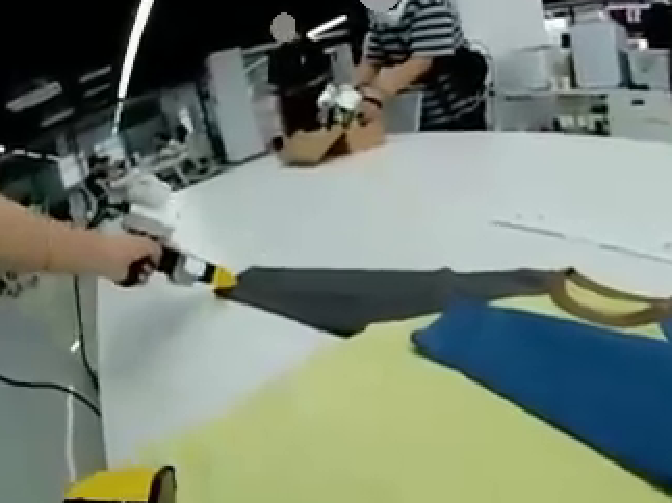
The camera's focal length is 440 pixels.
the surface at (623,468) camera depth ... 18.9 cm
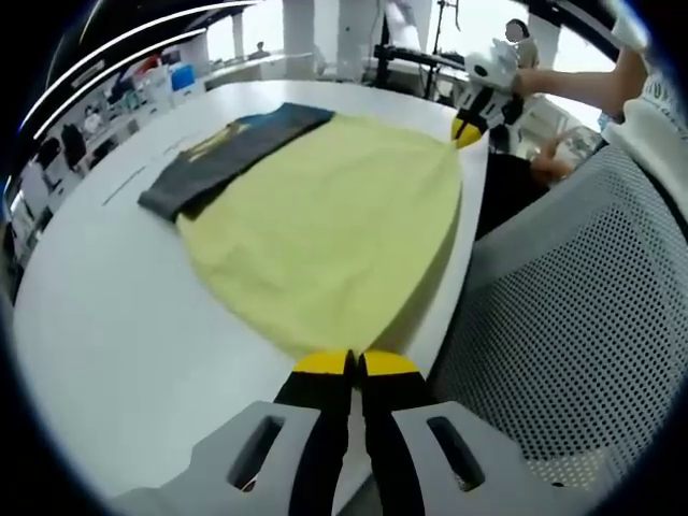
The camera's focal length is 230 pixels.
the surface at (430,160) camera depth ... 27.3 cm
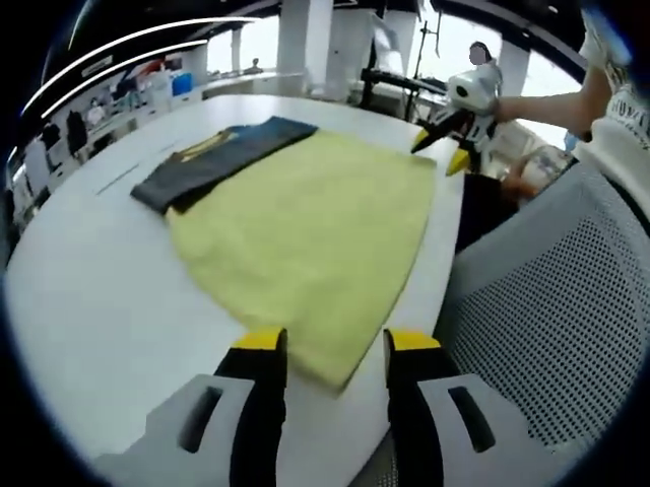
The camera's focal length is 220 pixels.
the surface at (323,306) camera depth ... 14.7 cm
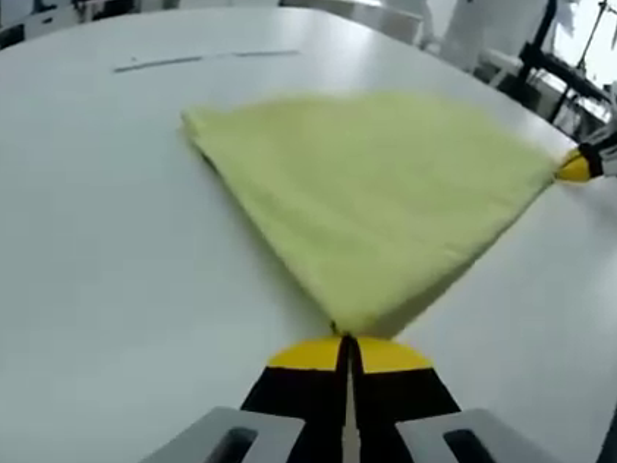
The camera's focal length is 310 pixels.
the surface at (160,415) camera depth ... 9.9 cm
